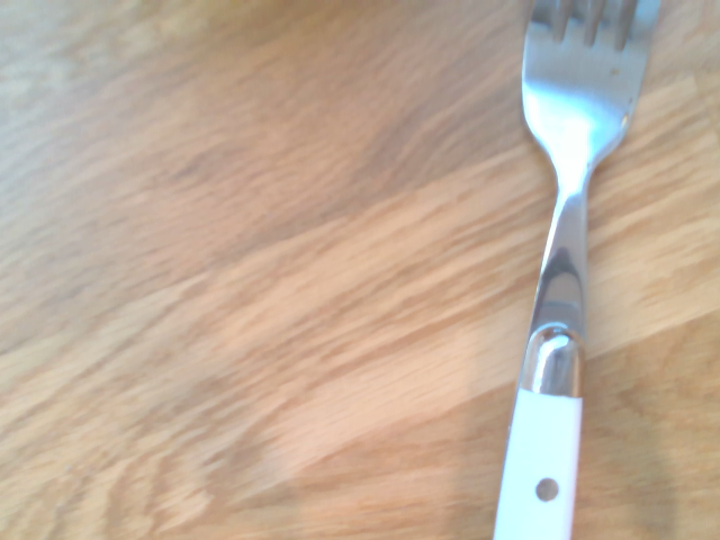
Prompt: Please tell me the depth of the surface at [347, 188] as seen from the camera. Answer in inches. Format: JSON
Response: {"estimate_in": 6.0}

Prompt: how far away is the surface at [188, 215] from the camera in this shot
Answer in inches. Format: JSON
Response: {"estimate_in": 6.0}

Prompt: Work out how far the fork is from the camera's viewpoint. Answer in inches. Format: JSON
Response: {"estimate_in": 5.6}

